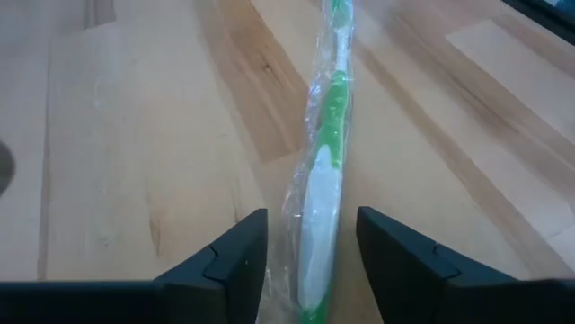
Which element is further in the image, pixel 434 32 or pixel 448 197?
pixel 434 32

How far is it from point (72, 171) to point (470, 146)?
0.182 meters

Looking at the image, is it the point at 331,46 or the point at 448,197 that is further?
the point at 331,46

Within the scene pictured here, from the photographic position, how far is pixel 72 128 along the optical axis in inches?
5.84

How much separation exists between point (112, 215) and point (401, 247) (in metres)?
0.113

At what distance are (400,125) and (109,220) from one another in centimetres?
13.5

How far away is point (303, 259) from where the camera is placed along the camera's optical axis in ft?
0.329

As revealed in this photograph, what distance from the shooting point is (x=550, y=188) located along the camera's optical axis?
0.116m

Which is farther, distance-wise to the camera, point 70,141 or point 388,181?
point 70,141

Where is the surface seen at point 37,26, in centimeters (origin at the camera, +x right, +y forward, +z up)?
(-17.4, 19.9, 9.5)

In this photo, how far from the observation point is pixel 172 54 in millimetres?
174

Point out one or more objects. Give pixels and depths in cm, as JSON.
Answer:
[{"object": "green toothbrush", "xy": [321, 180], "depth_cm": 11.2}]

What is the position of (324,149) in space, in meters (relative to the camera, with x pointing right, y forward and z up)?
(0.015, 0.121, 0.006)

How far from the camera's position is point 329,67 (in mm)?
157

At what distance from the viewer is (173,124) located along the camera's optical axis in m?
0.145

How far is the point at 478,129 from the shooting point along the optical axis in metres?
0.133

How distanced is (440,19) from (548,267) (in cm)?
14.6

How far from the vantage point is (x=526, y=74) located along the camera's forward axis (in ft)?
0.487
